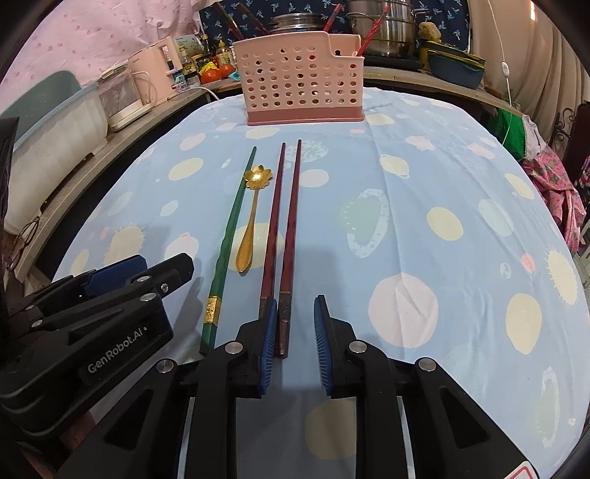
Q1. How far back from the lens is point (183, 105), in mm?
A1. Around 477 mm.

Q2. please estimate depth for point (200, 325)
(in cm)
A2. Somewhere near 13.3 cm.

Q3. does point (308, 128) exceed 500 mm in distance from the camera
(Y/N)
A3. N

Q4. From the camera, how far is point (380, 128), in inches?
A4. Its depth is about 10.8 in.

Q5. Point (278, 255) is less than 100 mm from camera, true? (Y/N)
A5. N

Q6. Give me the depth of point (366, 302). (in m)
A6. Around 0.131 m.

